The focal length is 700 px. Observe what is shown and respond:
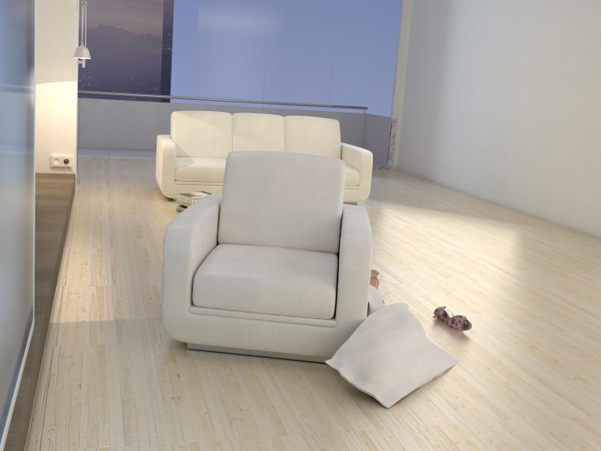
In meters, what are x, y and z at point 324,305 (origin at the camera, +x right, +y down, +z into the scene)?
(0.10, 0.35, 3.05)

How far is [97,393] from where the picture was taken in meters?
2.67

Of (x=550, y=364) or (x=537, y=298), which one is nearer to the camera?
(x=550, y=364)

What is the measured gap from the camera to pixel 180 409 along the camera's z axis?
8.54 feet

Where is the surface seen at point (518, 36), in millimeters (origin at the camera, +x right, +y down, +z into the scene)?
(2385, -2066, 7665)

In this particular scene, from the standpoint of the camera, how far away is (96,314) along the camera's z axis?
352 cm

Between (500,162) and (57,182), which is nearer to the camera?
(57,182)

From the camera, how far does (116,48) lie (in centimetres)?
1507

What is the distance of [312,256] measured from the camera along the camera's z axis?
3443mm

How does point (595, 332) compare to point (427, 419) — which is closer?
point (427, 419)

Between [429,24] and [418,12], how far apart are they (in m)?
0.43

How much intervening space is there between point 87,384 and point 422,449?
1.30 m

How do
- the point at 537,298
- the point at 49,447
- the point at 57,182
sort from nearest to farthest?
the point at 49,447 → the point at 537,298 → the point at 57,182

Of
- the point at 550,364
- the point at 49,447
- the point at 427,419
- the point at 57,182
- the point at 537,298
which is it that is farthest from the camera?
the point at 57,182

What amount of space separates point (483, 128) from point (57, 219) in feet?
17.5

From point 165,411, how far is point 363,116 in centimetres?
832

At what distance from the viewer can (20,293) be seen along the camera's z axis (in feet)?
7.50

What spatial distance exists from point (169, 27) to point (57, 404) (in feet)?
50.8

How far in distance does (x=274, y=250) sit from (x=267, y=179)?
1.25ft

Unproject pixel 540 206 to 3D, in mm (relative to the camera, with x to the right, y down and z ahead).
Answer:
(2469, -198, 7302)

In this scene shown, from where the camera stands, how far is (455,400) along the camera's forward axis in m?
2.88

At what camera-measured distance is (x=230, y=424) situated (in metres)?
2.53

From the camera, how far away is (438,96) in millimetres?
9428
